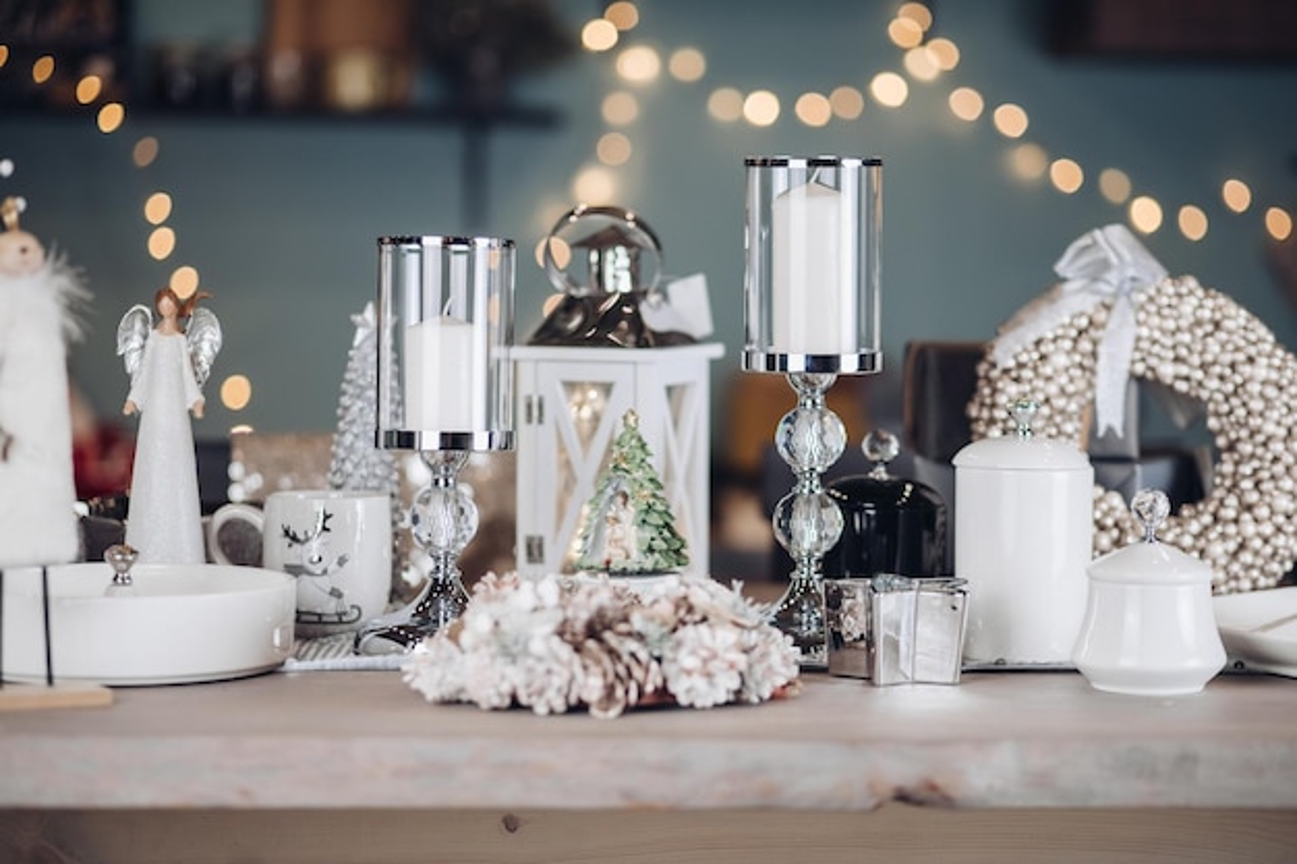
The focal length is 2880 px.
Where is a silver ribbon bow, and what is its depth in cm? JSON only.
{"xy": [1084, 293], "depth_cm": 211.9}
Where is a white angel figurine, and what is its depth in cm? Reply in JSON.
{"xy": [166, 423], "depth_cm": 186.9}
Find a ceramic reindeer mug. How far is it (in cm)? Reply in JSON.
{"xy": [326, 554], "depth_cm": 190.3}
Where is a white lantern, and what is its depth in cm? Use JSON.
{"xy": [589, 429], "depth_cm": 203.0}
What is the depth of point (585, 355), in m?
2.02
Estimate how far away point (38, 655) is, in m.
1.68
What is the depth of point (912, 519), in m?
1.92
